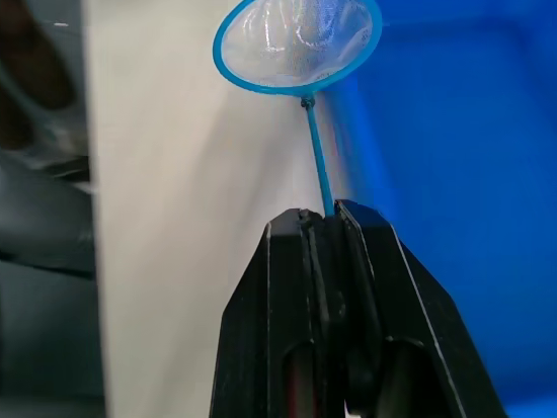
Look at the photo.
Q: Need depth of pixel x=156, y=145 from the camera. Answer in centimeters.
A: 26.7 centimeters
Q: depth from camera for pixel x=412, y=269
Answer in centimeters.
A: 6.5 centimeters
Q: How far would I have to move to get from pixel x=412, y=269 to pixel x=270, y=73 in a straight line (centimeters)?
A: 13.8 centimeters
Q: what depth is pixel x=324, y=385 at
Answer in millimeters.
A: 63 millimeters
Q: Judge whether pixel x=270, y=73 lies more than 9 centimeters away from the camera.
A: yes
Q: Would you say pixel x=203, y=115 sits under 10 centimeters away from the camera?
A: no
